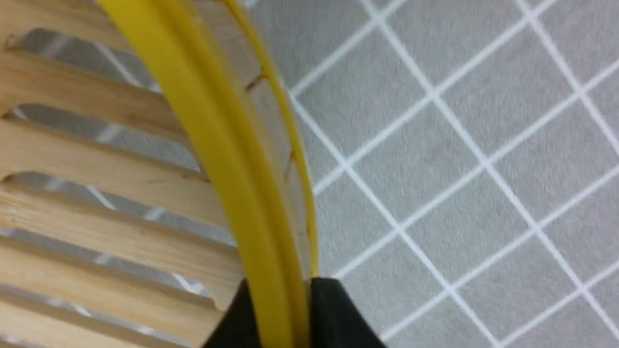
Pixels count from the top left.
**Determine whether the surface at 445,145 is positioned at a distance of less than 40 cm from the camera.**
yes

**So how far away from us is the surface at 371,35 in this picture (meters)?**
The surface at 371,35 sits about 0.25 m away.

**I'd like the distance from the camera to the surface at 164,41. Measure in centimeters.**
Estimated at 7 cm.

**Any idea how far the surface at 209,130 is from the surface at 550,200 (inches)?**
Best guess: 9 in.

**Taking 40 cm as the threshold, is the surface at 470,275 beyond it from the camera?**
no

